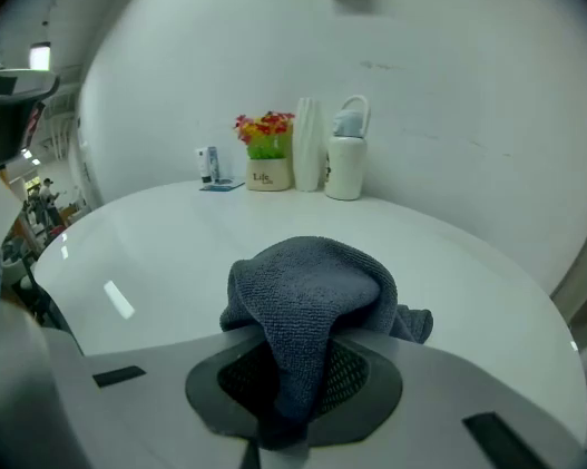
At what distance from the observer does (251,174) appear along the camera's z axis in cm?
40.5

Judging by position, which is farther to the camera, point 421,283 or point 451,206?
point 451,206

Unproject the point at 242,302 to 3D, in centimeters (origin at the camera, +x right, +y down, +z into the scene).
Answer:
(-2.7, 3.5, 8.3)

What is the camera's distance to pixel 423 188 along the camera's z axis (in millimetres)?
348

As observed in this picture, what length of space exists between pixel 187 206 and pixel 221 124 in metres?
0.335

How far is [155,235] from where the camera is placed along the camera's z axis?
25.7 centimetres

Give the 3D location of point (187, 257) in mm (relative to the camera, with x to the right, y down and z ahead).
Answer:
(-143, 31, 206)

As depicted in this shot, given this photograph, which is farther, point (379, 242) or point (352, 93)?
point (352, 93)

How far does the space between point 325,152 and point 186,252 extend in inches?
13.31

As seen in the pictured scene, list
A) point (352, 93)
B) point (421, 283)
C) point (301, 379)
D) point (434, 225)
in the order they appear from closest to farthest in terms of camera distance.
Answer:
point (301, 379), point (421, 283), point (434, 225), point (352, 93)

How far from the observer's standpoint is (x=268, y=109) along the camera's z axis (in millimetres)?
414

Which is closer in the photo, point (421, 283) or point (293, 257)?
point (293, 257)

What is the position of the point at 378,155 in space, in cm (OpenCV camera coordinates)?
(20.5, -19.5, 36.3)

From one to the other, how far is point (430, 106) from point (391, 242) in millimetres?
344

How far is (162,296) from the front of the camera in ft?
0.492

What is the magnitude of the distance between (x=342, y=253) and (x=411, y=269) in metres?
0.146

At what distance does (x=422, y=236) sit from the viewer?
0.779 ft

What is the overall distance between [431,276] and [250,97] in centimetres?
60.0

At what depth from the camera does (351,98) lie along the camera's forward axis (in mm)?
286

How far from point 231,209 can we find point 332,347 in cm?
31.6

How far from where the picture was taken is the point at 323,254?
96 mm

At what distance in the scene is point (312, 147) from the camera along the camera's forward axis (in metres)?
0.348

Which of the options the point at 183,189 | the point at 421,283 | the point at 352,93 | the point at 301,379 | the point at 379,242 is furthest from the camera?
the point at 183,189
